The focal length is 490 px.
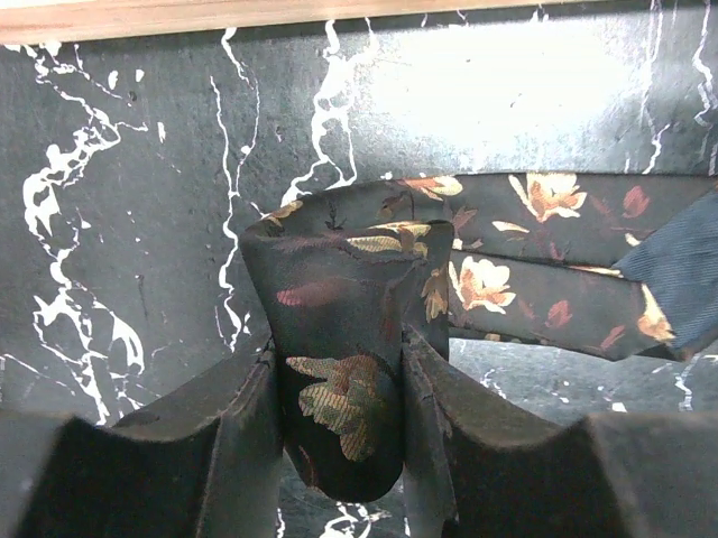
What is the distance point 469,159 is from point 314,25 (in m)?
0.08

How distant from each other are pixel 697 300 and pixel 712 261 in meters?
0.02

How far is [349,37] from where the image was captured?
0.19 m

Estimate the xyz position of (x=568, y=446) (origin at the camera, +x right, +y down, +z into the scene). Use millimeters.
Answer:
(17, 15, 40)

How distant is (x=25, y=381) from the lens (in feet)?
0.78

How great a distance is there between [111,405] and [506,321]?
0.20 metres

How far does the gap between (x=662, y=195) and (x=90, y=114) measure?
24.1cm

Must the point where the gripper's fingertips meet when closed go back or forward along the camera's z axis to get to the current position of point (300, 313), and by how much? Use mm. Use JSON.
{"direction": "back", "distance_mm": 39}

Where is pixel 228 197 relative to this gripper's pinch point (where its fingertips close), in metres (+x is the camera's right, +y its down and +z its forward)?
(-0.051, -0.050, 0.061)

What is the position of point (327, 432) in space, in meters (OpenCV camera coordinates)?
(-0.007, 0.038, 0.111)

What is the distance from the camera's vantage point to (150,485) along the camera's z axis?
0.05m

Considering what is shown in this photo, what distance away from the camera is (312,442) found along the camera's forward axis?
0.11 meters

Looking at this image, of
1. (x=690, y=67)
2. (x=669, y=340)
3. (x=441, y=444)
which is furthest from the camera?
(x=669, y=340)

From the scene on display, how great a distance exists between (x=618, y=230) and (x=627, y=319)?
39 millimetres

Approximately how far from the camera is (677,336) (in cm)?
21.2

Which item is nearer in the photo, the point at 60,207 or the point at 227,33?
the point at 227,33

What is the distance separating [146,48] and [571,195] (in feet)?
0.60

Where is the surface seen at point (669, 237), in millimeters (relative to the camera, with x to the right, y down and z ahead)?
(127, -13, 200)

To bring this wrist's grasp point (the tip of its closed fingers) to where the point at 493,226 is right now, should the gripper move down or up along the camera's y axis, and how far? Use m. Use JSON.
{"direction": "up", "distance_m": 0.036}

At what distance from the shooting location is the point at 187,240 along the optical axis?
21.6 cm

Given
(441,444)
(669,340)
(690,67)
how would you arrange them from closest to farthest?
1. (441,444)
2. (690,67)
3. (669,340)

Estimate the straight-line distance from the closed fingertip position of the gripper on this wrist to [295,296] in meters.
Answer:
0.04

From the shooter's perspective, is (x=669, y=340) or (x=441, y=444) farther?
(x=669, y=340)

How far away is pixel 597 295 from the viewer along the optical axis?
0.661 ft

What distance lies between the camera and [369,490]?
114 millimetres

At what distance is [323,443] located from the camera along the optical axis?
11.2cm
